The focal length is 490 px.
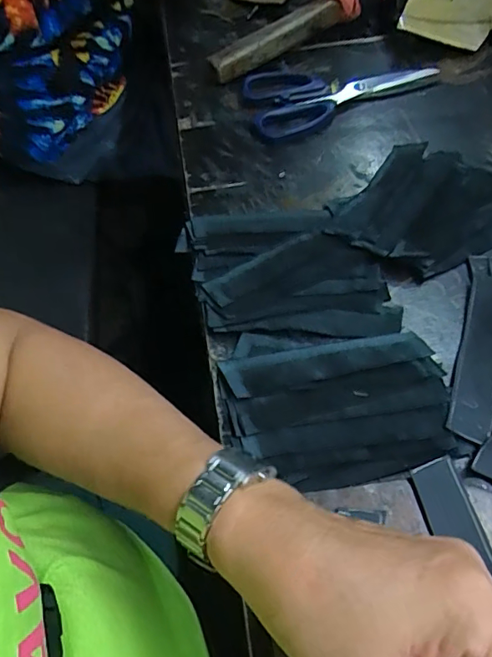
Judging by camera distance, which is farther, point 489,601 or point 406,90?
point 406,90

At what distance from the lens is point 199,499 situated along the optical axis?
0.677 feet

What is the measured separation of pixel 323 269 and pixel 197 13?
0.375 metres

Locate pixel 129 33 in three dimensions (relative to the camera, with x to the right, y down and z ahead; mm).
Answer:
(-162, -408, 715)

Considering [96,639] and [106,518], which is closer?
[96,639]

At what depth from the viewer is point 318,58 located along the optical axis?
1.675 ft

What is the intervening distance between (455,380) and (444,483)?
7.9 cm

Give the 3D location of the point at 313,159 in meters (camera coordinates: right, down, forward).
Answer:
(0.060, -0.149, 0.449)

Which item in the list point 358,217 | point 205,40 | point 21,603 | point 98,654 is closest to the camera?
point 21,603

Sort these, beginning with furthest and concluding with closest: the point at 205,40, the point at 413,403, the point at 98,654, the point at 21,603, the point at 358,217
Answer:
the point at 205,40, the point at 358,217, the point at 413,403, the point at 98,654, the point at 21,603

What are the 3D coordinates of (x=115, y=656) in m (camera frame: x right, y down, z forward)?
(-0.066, 0.165, 0.240)

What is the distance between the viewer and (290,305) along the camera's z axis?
0.363m

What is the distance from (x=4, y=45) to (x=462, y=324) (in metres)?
0.638

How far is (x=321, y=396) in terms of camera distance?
0.321m

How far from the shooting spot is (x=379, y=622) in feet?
0.537

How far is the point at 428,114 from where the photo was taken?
18.28 inches

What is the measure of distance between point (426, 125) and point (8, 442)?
1.395ft

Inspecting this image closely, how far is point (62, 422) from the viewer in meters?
0.255

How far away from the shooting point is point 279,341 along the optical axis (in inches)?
13.81

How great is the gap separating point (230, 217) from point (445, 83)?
25.3 centimetres

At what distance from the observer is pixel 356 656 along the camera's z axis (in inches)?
6.46

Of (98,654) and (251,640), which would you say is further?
(251,640)

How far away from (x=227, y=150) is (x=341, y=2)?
0.644ft
